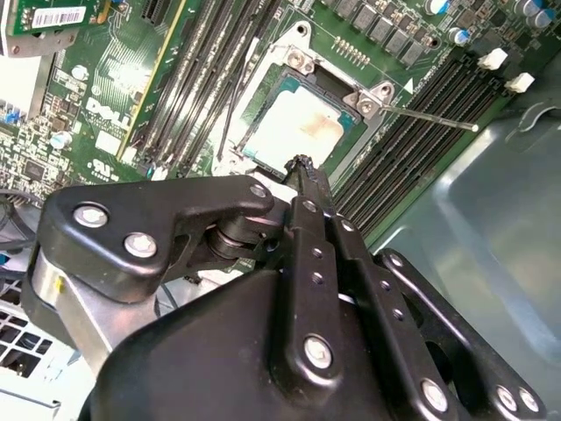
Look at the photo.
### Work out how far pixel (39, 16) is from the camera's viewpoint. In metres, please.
~0.126m

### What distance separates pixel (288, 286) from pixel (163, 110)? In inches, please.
~6.1in

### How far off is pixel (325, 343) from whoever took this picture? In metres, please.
~0.067m

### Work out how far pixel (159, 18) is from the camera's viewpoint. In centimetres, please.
~17.2cm

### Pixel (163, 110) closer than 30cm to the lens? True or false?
True

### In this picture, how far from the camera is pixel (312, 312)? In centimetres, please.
~7.2cm

